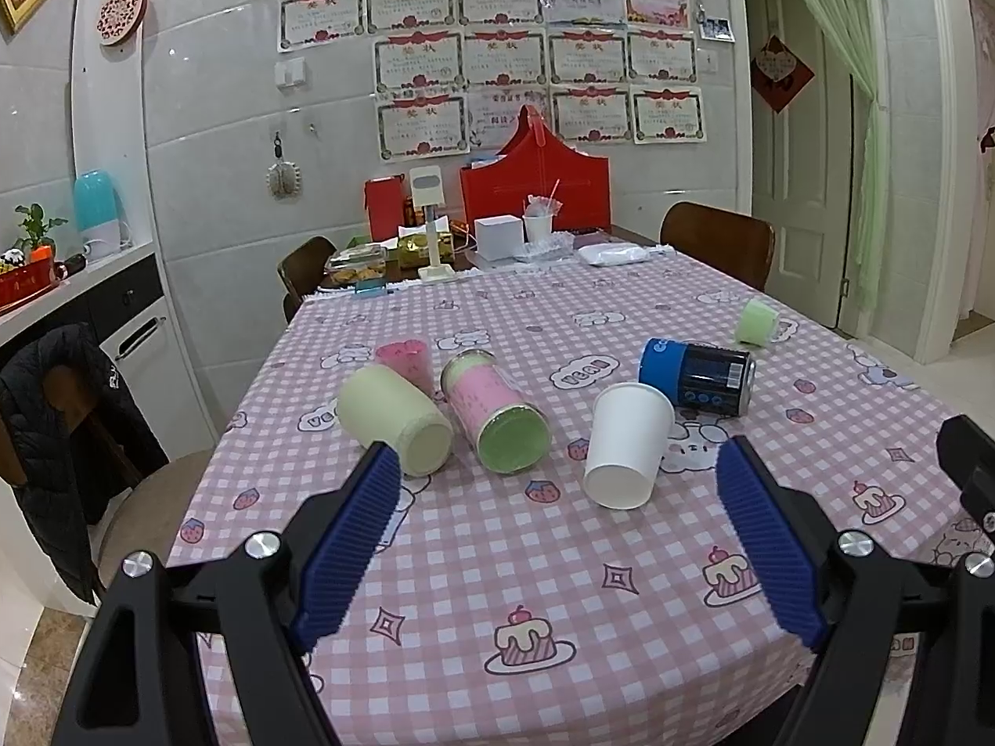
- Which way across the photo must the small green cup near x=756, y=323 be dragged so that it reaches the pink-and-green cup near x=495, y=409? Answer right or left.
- Left.
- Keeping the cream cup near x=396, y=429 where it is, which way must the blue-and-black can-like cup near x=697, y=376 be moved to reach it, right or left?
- Left.
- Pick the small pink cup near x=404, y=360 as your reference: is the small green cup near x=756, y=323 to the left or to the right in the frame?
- Right.
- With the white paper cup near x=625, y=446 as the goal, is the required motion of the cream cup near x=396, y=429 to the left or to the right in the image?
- Right.
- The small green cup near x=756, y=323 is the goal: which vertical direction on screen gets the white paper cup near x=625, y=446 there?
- Up.
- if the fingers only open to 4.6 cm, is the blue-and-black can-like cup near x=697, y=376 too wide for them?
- Yes.
